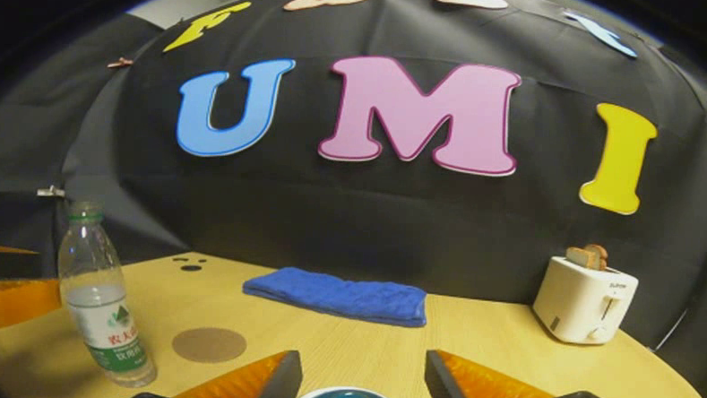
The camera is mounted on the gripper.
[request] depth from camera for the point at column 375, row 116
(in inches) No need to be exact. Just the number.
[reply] 20
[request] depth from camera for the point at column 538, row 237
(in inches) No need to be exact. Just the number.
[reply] 18
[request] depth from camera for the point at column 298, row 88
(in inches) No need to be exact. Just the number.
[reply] 20
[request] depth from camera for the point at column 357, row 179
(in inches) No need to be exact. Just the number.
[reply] 20
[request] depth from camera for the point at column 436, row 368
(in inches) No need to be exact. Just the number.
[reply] 4
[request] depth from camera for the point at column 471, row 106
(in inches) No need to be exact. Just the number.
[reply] 18
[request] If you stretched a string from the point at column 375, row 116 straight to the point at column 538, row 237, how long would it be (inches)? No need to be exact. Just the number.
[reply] 16
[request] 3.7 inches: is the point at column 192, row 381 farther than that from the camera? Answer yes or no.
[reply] Yes
